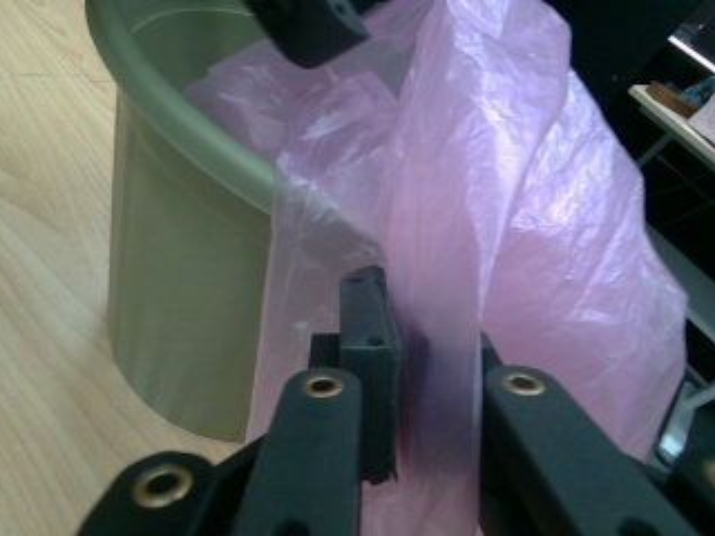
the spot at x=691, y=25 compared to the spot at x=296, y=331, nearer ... the spot at x=296, y=331
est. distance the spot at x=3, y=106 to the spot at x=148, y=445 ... 11.4 inches
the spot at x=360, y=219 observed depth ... 4.3 inches
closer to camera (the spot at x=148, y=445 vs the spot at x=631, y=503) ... the spot at x=631, y=503
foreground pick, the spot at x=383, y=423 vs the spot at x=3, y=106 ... the spot at x=383, y=423
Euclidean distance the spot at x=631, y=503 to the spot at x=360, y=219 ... 2.9 inches
